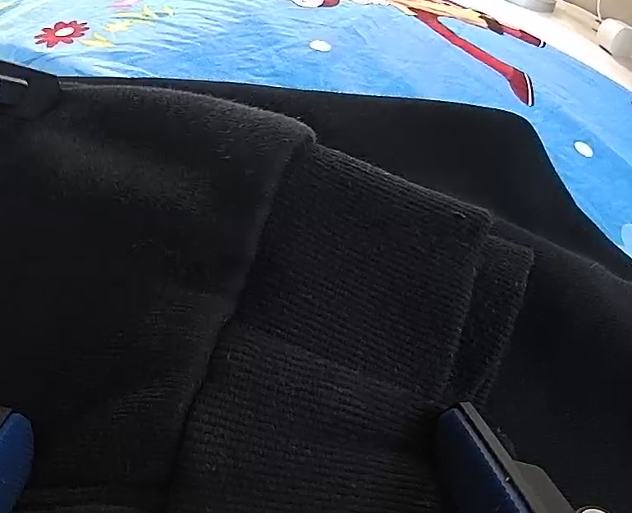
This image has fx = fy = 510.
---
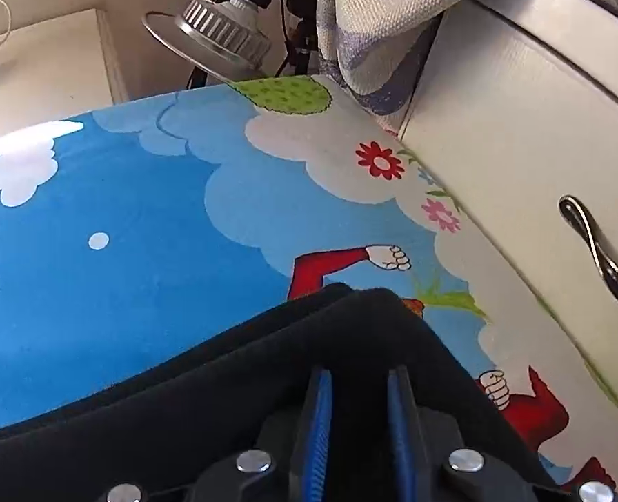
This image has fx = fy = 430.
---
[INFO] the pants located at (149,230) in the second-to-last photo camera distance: 11.7cm
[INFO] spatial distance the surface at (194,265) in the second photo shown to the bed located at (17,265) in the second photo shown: 10.7cm
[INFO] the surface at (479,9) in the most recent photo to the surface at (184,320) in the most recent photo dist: 25.6cm
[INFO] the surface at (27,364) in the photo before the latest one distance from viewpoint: 9.9cm
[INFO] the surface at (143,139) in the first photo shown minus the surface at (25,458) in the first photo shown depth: 4.3cm
